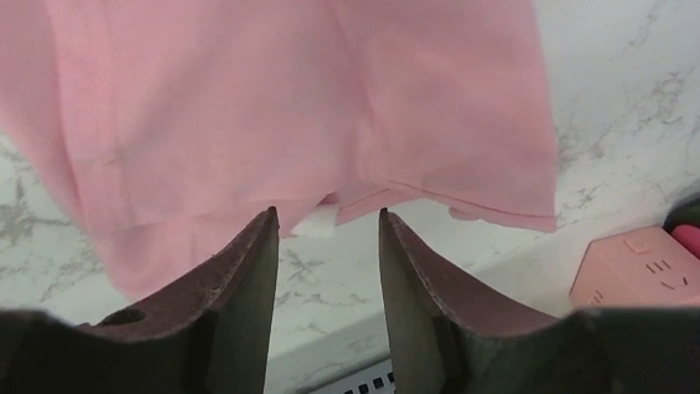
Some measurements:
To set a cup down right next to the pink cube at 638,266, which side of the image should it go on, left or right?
right
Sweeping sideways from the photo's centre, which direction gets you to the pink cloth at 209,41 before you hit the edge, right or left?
left
